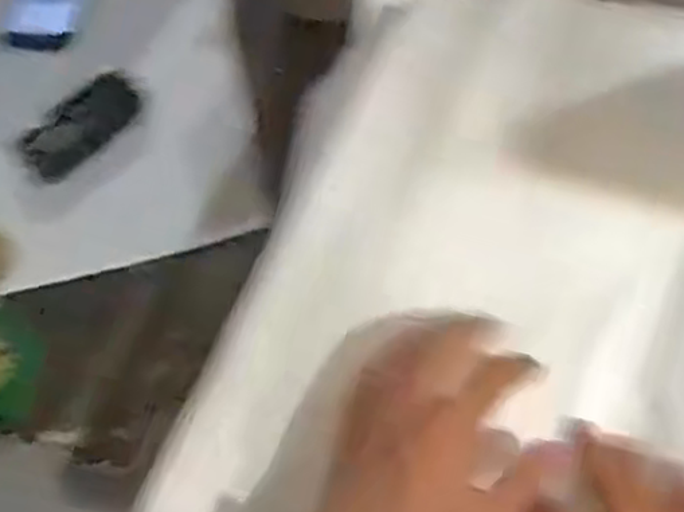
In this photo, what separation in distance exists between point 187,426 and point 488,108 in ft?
0.896

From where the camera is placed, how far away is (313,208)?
1.918ft

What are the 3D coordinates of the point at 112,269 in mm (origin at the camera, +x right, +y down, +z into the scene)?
(-180, 11, 753)

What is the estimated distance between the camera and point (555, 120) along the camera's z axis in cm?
59.8

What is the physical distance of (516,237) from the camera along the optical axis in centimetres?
58.6

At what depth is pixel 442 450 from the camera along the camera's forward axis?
44.4 centimetres

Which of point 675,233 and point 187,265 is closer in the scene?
point 675,233

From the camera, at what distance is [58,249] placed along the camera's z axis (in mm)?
755

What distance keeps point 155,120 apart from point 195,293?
0.155 m

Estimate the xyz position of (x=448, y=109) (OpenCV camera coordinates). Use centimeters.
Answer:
(6.9, -9.5, 60.2)

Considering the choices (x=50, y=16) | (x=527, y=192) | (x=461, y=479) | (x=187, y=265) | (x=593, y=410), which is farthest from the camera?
(x=50, y=16)

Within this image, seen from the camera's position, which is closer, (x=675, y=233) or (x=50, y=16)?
(x=675, y=233)

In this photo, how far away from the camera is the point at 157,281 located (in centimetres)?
75.5

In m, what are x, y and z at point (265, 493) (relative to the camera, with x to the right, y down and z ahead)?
(-0.042, 0.133, 0.527)

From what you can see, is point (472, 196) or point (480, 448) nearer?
point (480, 448)

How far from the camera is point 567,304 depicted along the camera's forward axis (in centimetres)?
56.7

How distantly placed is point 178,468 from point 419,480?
0.516 feet

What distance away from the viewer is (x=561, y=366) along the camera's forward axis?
0.553m

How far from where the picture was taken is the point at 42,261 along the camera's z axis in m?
0.751

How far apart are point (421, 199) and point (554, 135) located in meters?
0.096

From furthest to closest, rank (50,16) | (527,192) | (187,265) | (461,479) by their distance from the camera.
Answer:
(50,16)
(187,265)
(527,192)
(461,479)

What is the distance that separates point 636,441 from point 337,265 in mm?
204

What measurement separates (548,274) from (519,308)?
0.096 feet
